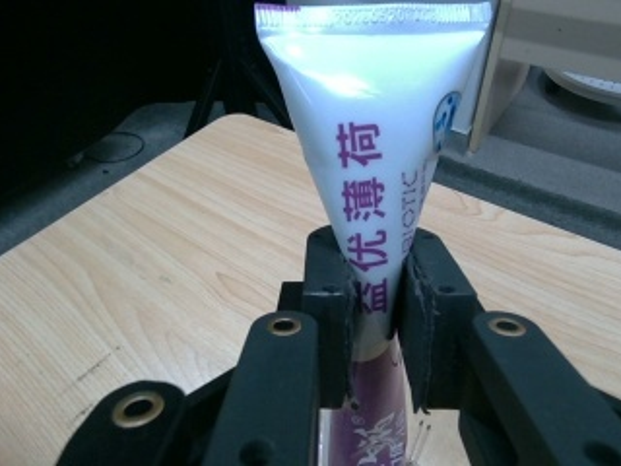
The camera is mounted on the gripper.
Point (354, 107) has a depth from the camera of 72 mm.
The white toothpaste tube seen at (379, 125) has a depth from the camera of 74 mm.
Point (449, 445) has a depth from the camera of 204 mm.
